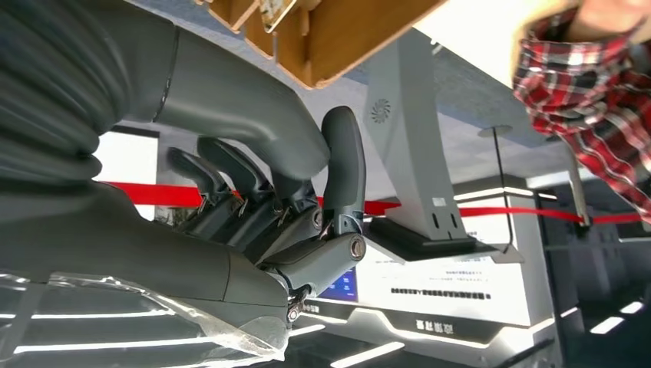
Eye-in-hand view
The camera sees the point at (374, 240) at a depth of 1.01m.
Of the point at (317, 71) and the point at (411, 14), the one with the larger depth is the point at (317, 71).
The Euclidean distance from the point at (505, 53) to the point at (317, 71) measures 0.34m.
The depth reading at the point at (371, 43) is 0.19m.
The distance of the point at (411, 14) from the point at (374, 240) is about 0.88m.
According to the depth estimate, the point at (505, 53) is 0.44m from the camera.
